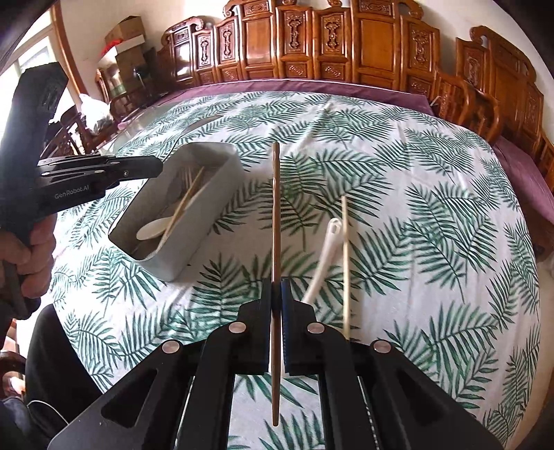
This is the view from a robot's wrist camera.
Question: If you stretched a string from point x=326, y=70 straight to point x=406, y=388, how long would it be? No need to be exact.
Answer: Approximately 133 cm.

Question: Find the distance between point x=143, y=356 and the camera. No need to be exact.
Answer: 18 cm from the camera.

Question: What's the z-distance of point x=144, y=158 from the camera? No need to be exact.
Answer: The camera is 16 cm from point x=144, y=158.

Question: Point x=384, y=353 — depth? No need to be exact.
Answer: Estimated at 6 cm.

